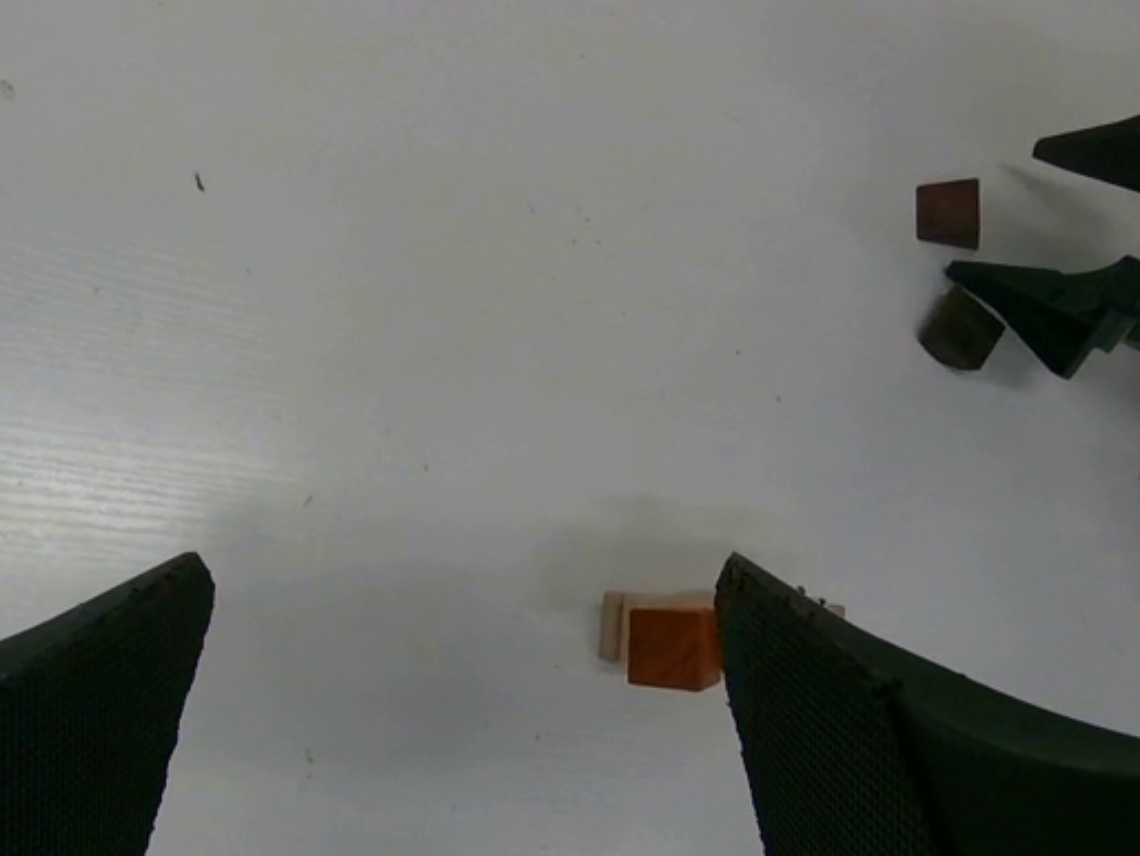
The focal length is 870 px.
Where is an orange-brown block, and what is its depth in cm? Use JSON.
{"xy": [673, 644], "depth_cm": 33.2}
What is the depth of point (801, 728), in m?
0.105
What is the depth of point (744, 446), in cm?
41.3
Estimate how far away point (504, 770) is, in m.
0.367
